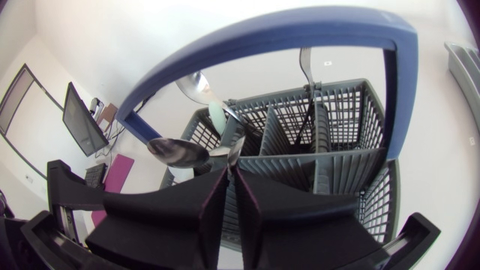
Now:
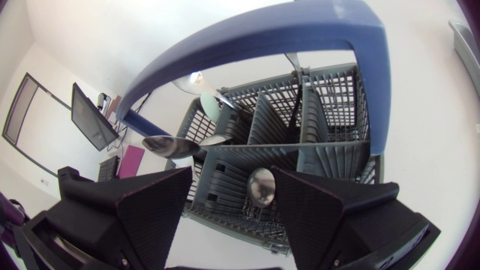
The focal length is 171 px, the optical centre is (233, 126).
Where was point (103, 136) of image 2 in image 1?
[92, 142]
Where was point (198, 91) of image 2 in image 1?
[205, 101]
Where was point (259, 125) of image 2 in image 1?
[270, 138]
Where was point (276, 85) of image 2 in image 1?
[287, 99]
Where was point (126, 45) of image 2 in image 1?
[124, 52]
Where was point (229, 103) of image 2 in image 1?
[236, 115]
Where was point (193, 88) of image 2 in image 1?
[199, 96]
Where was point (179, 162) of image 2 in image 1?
[178, 174]
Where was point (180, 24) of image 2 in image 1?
[181, 36]
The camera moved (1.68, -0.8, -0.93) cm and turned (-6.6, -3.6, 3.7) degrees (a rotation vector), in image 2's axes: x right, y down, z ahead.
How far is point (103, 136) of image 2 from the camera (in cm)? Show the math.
In image 1: (92, 142)
Lens distortion: too large to triangulate
Estimated depth ≈ 77.5 cm
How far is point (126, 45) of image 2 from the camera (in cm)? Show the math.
In image 1: (124, 52)
Lens distortion: too large to triangulate
Estimated depth ≈ 88.8 cm
